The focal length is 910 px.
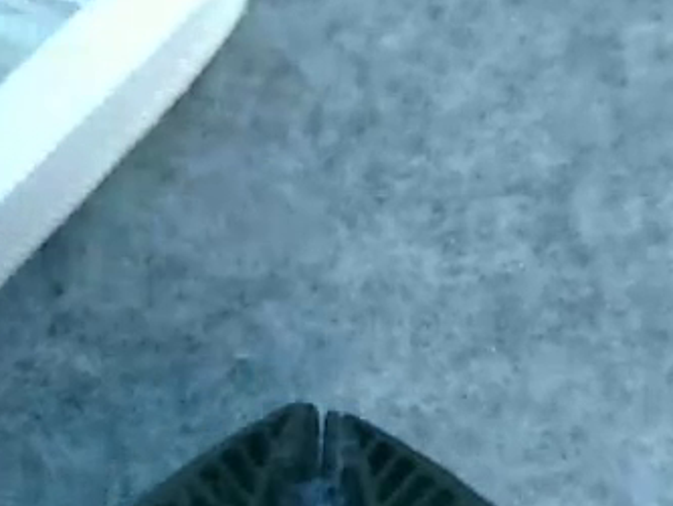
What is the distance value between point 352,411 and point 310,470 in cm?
1.5

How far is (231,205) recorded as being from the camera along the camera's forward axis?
0.136 m

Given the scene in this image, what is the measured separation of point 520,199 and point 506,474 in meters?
0.040

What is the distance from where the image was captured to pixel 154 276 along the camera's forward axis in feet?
0.447

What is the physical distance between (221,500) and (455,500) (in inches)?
1.09

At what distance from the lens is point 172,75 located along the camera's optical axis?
0.127 metres

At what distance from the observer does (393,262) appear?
5.25 inches

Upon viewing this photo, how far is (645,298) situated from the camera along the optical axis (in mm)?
130

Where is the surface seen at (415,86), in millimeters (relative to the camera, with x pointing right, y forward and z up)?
(12, 135, 25)

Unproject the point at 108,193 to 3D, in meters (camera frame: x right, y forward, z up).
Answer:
(-0.034, 0.138, 0.009)

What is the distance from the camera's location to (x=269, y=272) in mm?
135

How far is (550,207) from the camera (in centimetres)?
13.2

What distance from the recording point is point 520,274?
13.2cm

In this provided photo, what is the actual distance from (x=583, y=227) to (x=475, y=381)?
27 millimetres

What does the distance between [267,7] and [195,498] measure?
72 millimetres

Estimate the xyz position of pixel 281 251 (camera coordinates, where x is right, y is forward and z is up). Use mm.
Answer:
(-8, 135, 0)

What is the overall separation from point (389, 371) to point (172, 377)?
0.032 meters

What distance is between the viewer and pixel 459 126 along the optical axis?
134 mm
